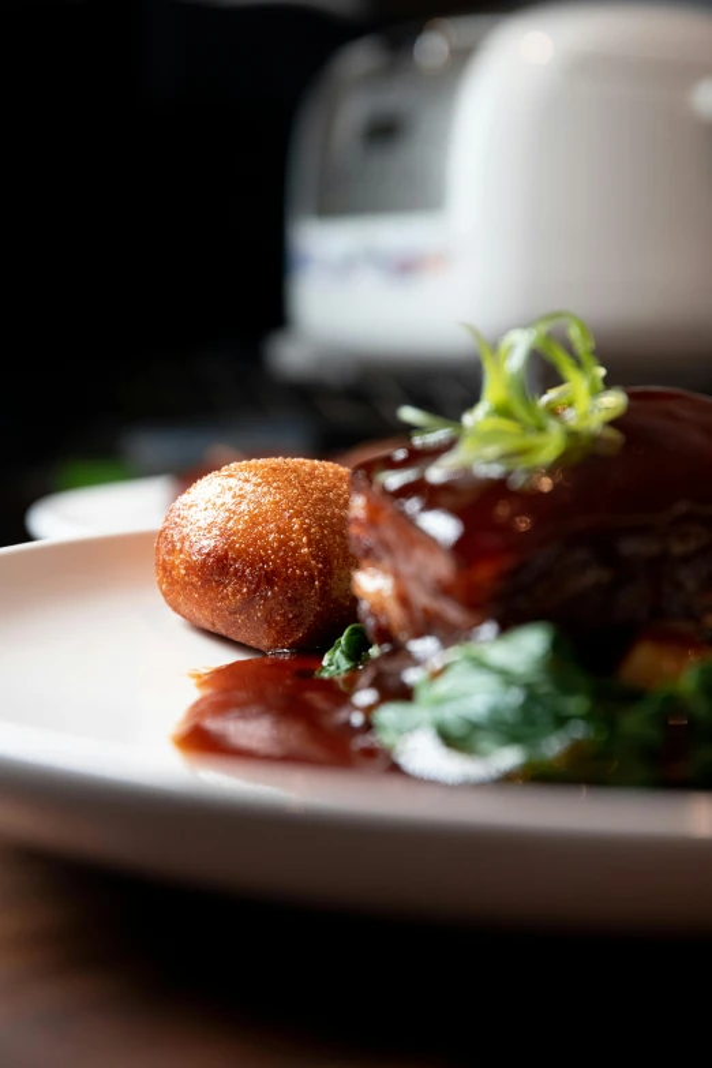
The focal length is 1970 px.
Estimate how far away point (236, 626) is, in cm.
51.0
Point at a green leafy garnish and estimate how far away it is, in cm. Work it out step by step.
Pixel: (523, 412)
Edge pixels: (419, 442), (604, 371)
Span in the image = √((604 − 419)² + (442 − 371)²) = 198 px
Actual span ≈ 4.3 cm
Distance = focal length × actual span ÷ span in the image = 1970 × 4.3 ÷ 198 = 42.8 cm
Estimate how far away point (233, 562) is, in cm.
51.1
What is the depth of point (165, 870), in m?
0.341
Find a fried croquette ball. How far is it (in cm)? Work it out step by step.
Pixel: (262, 553)
Edge pixels: (156, 557), (349, 550)
Span in the image = √((349 − 156)² + (557 − 550)²) = 193 px
Actual span ≈ 5.1 cm
Distance = focal length × actual span ÷ span in the image = 1970 × 5.1 ÷ 193 = 52.1 cm
